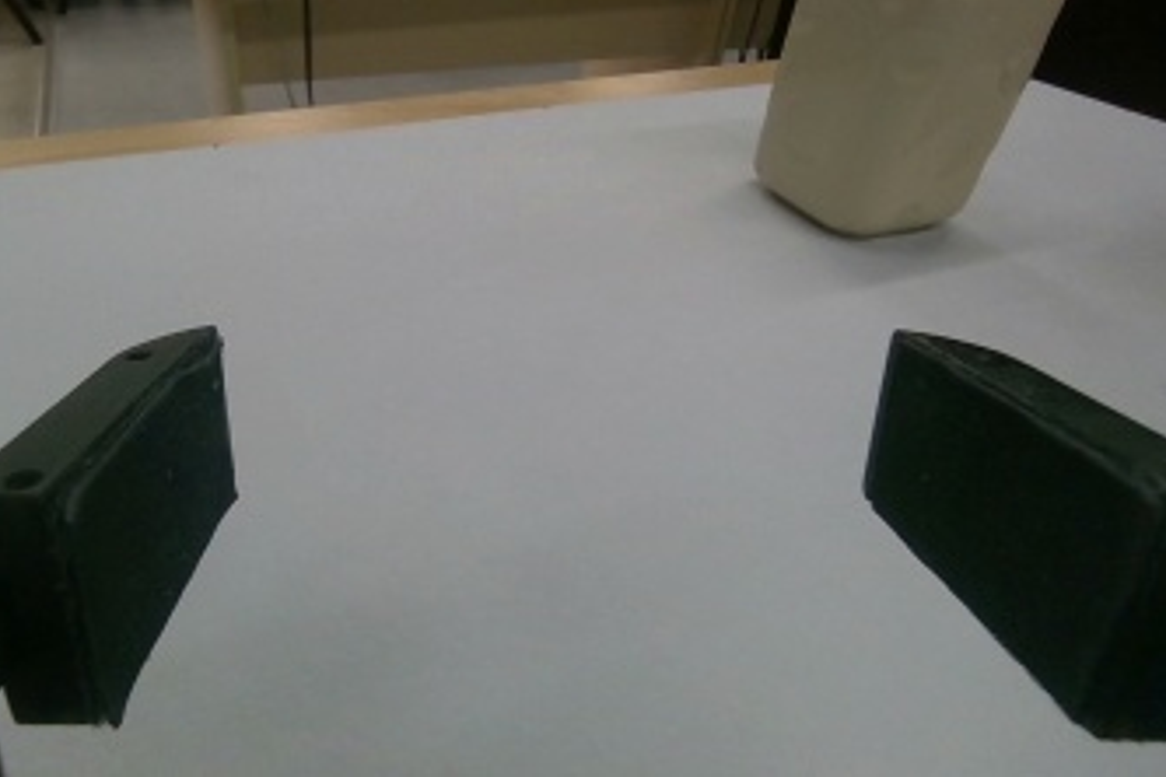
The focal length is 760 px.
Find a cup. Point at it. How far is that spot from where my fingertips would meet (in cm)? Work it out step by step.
Where the fingertips would meet: pixel (540, 371), depth ≈ 11.2 cm
Cup: pixel (905, 85), depth ≈ 30.8 cm
Ahead = object depth − fingertip depth = 30.8 − 11.2 = 19.6 cm
Right of the fingertips ≈ 16.7 cm
Down from the fingertips ≈ -11.3 cm
Total distance = √(ahead² + right² + down²) = √(19.6² + 16.7² + (-11.3)²) = 28.1 cm
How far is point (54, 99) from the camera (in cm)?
243.7
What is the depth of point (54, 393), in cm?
24.5
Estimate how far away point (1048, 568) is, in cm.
7.5
